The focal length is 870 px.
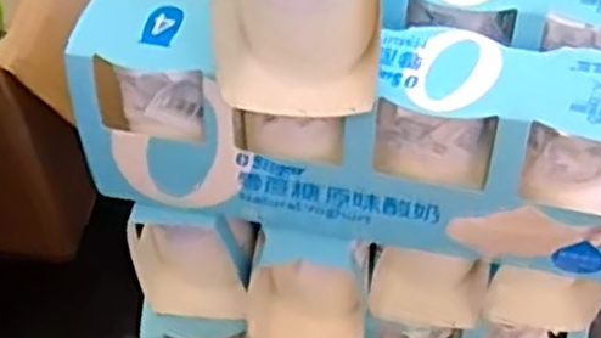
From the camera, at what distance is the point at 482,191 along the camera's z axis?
38.4cm

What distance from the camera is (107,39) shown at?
39.4cm

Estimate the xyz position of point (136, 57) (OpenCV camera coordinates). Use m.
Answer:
(-0.072, -0.049, 0.390)

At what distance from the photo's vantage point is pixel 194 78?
0.386 metres

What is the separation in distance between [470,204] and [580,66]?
78mm

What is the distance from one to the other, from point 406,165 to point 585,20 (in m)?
0.106

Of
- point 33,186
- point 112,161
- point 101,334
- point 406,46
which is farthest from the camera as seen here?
point 101,334

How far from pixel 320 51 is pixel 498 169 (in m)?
0.094

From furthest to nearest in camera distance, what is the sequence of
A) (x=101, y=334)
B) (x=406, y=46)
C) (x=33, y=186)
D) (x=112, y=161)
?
1. (x=101, y=334)
2. (x=33, y=186)
3. (x=112, y=161)
4. (x=406, y=46)

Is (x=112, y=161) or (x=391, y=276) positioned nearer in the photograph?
(x=112, y=161)

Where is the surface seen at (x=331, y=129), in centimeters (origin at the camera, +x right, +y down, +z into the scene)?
(1.4, -1.8, 39.0)

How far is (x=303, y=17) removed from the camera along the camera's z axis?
0.334 metres

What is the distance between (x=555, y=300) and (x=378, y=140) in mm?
198

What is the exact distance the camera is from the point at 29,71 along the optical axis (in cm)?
52.8

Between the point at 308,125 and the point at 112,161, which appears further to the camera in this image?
the point at 112,161

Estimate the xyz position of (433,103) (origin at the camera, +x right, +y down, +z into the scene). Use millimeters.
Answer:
(56, -27, 363)

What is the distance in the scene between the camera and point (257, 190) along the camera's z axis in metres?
0.419

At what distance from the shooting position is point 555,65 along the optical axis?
0.375m

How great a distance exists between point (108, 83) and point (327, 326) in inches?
7.83

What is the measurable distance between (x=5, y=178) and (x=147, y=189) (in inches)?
7.31

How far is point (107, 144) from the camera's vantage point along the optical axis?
421 millimetres

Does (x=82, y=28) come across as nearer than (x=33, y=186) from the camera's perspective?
Yes

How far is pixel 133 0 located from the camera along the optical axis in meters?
0.403
